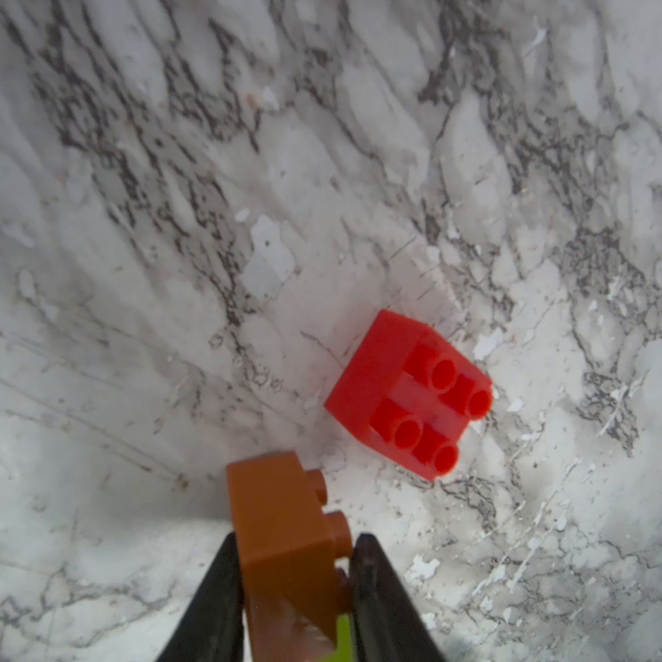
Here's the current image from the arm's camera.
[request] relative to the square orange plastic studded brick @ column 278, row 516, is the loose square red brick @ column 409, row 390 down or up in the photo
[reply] up
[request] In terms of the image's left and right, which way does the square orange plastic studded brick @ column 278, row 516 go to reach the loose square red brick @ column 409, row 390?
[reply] right
